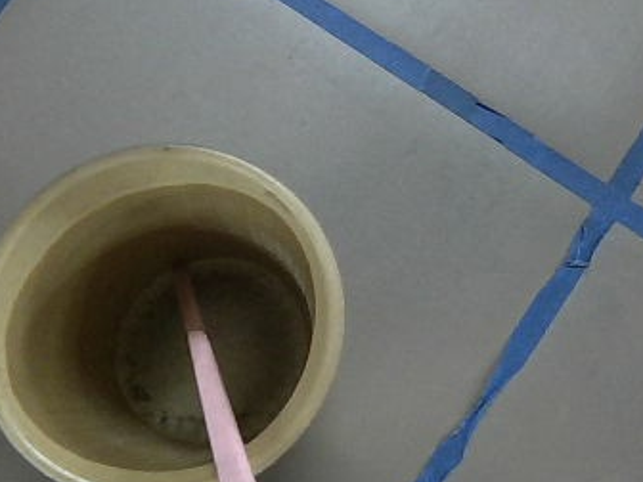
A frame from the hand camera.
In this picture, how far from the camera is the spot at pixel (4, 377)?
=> 7.6 in
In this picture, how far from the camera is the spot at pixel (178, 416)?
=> 12.1 in
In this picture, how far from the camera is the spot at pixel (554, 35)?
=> 13.6 in
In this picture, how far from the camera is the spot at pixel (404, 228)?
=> 13.1 in
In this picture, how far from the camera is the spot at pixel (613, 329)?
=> 12.8 in
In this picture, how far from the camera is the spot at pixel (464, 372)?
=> 12.7 in
